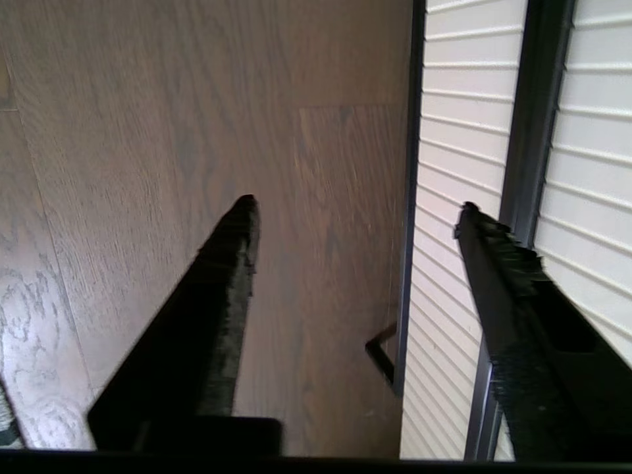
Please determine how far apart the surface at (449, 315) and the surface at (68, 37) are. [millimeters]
421 mm

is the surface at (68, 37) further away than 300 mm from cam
yes

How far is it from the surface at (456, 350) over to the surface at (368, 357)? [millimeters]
270 mm

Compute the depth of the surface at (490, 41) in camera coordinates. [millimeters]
274 mm

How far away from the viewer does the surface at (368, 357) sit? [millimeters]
618 mm

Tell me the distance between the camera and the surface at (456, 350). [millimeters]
363 mm

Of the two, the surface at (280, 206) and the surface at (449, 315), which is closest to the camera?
the surface at (449, 315)

